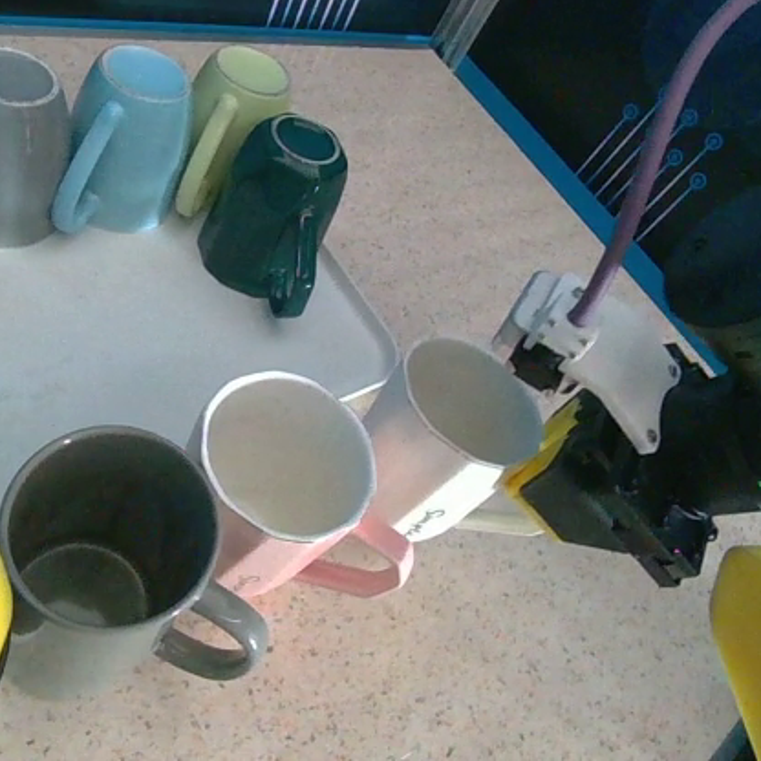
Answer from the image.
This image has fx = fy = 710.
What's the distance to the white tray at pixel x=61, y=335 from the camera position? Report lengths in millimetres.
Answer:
~427 millimetres
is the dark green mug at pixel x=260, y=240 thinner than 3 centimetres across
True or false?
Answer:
false
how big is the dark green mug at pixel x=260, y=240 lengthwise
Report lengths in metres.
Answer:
~0.126 metres
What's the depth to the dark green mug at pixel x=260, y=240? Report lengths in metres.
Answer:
~0.471 metres
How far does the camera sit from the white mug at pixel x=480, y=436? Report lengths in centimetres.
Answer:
~40.3 centimetres
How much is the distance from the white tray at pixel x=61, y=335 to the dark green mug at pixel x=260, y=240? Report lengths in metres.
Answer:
~0.138 metres
